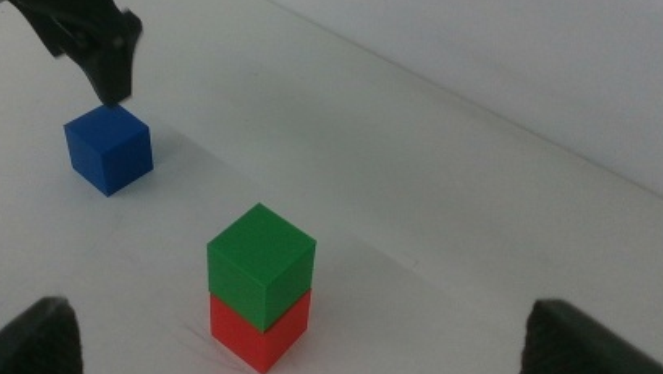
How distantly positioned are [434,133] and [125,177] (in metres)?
0.297

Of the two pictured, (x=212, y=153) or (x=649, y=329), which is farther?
(x=212, y=153)

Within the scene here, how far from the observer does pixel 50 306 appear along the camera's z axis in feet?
0.353

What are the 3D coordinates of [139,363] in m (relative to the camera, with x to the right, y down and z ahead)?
(-0.133, 0.123, 0.504)

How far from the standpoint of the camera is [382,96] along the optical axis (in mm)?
748

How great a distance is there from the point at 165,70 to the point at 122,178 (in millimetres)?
173

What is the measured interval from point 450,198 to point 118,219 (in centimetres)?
28.7

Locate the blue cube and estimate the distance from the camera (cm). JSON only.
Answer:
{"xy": [107, 149], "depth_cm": 56.9}

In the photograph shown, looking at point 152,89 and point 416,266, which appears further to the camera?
point 152,89

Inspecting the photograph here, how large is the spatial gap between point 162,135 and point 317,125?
0.489 feet

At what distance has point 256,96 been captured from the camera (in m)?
0.723

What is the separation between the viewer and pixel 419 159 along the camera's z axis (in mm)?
689

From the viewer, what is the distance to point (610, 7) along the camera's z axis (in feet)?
2.029

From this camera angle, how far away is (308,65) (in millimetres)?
771

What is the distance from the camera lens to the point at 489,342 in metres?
0.559

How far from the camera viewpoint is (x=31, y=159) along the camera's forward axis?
624mm

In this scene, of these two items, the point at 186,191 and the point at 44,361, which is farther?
the point at 186,191

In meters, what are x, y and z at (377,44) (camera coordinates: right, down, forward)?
(0.049, -0.153, 0.786)
